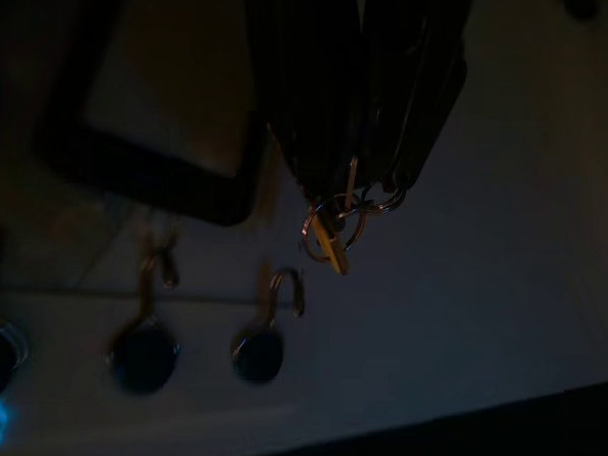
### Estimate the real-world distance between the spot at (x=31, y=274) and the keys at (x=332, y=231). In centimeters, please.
roughly 10.4 cm

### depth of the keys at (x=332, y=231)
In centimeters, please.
roughly 11.5 cm

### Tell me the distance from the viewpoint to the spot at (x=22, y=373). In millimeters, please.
roughly 134 mm

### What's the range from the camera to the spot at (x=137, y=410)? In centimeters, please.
roughly 15.4 cm

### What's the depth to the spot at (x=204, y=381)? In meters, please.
roughly 0.170 m

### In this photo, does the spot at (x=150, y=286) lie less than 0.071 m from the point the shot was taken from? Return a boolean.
false

